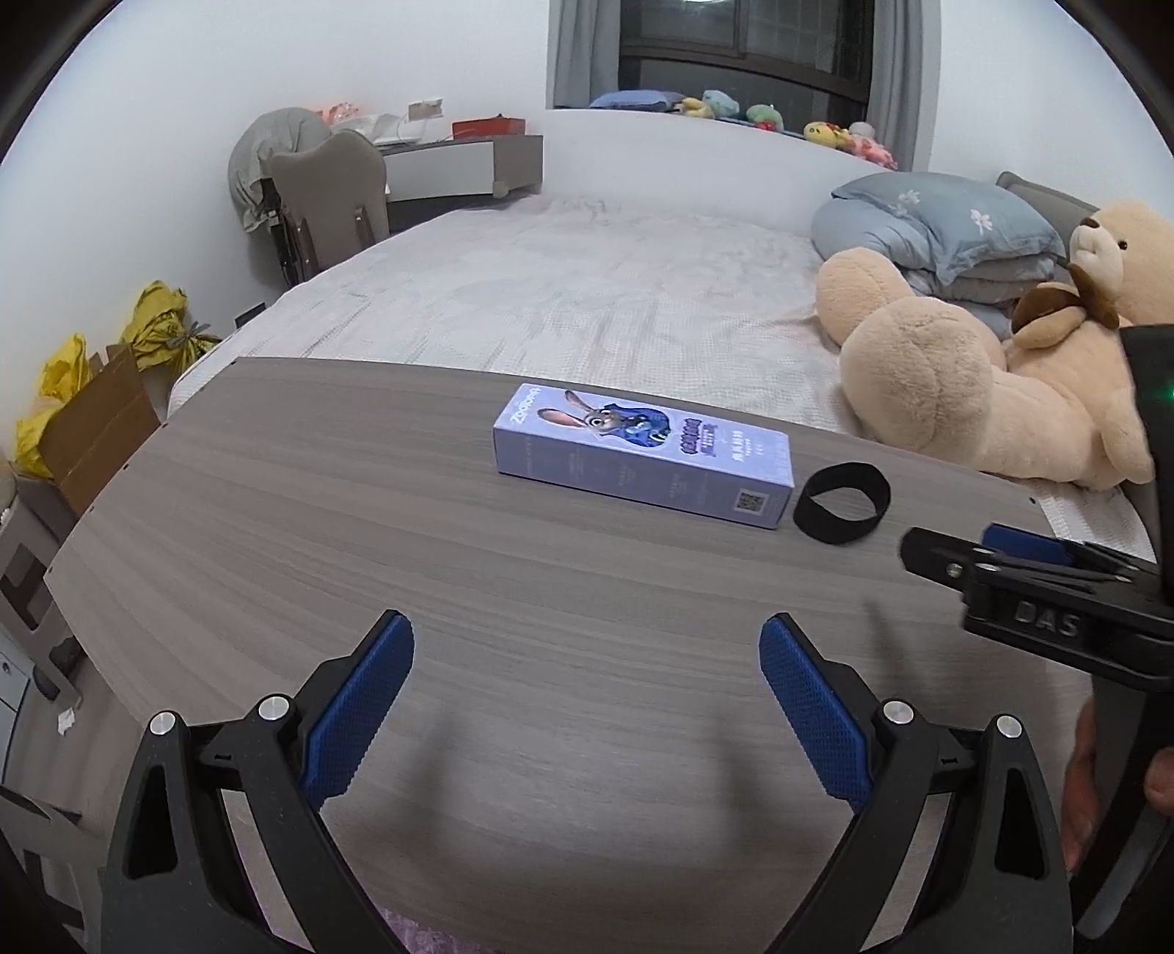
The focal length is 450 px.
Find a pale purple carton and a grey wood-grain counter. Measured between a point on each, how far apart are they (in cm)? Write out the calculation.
Pale purple carton: pixel (643, 456), depth ≈ 20.9 cm
Grey wood-grain counter: pixel (367, 529), depth ≈ 20.9 cm
Difference across the image ≈ 14.2 cm
Depth difference = 20.9 − 20.9 = 0.0 cm
Straight-line distance = √(difference across the image² + depth difference²) = √(14.2² + 0.0²) = 14.2 cm
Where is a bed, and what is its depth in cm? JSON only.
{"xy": [573, 287], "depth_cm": 70.6}
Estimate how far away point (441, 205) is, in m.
1.255
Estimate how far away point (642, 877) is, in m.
0.107
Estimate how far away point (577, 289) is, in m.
0.701
